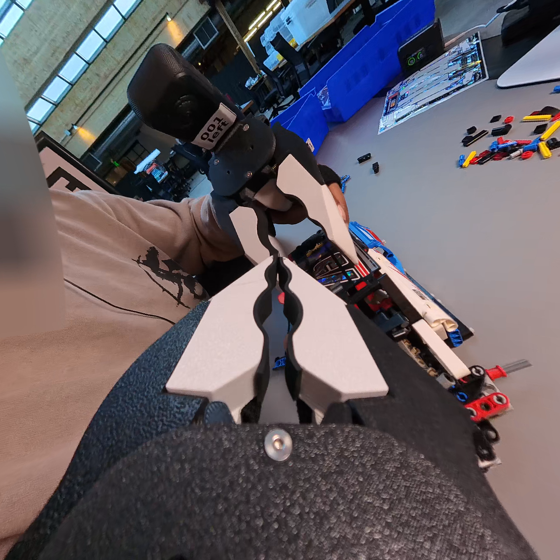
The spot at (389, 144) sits 409mm from the camera.
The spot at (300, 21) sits 3352mm from the camera.
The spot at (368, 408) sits 60mm from the camera.
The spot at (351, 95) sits 568mm from the camera.
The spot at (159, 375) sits 67mm from the camera.
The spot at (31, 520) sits 154mm from the camera.
